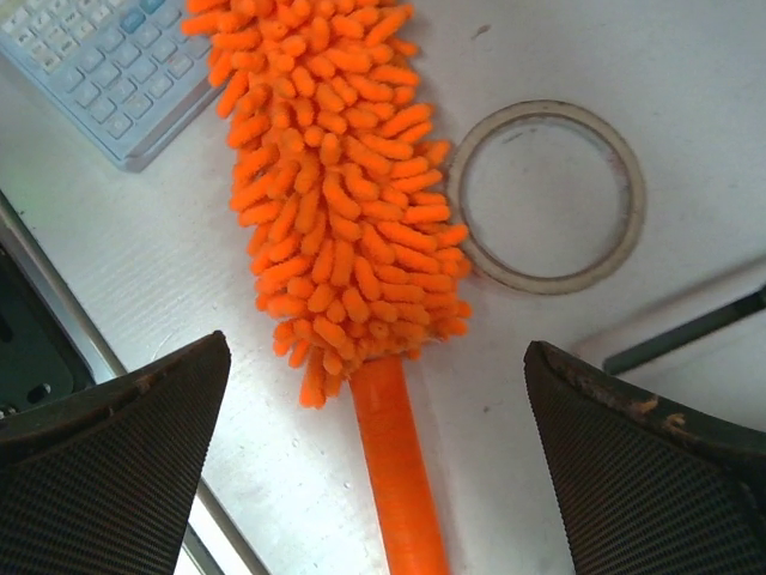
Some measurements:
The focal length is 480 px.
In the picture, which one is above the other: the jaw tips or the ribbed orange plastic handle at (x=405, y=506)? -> the jaw tips
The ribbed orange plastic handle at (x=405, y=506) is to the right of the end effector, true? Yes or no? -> yes
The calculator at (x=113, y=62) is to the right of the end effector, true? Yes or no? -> no
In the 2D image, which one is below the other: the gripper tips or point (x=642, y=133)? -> the gripper tips
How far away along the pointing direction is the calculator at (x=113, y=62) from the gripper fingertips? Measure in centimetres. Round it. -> 13 centimetres
